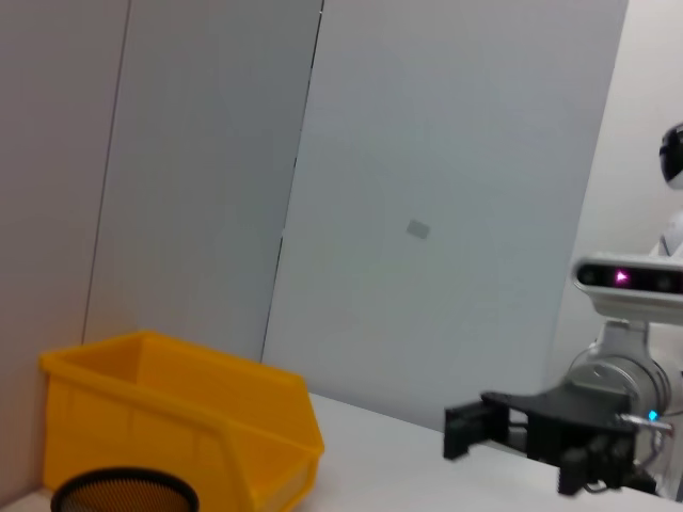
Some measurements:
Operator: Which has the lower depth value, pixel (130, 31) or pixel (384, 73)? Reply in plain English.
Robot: Pixel (130, 31) is nearer.
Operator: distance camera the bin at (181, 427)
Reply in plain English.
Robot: Close to 20 inches.
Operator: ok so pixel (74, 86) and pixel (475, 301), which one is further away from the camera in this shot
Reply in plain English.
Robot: Pixel (475, 301), it's more distant.
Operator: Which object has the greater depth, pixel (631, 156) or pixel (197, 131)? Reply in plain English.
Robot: It's pixel (631, 156).
